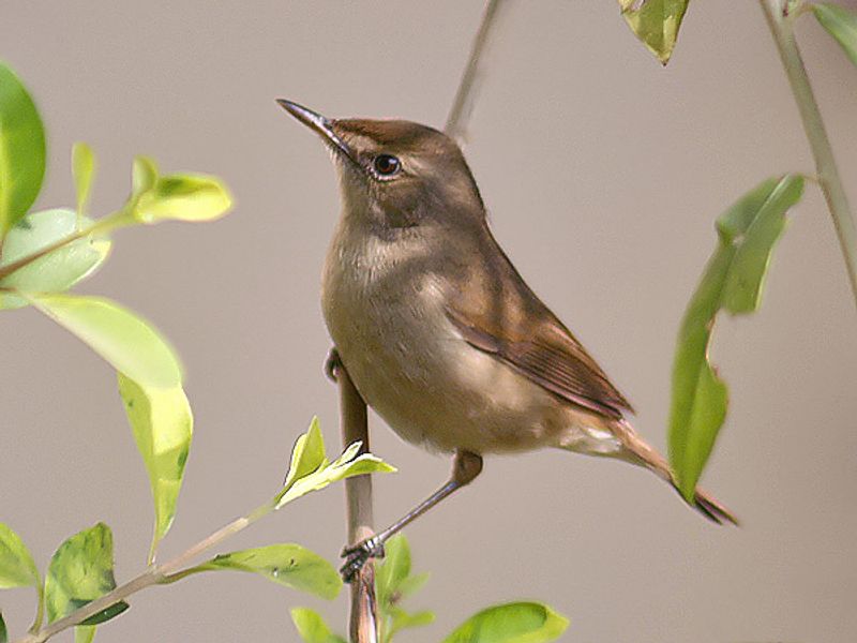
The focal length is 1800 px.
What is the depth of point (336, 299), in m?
0.388
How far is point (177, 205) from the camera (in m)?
0.234
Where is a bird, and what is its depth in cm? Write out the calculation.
Pixel: (451, 320)
Edge pixels: (281, 99), (718, 523)
Size in the image = sqrt((718 - 281)^2 + (523 - 99)^2) = 609 px
Actual size ≈ 13.6 cm
Depth = focal length * actual size / size in the image = 1800 * 13.6 / 609 = 40.2 cm
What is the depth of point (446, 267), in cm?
40.6
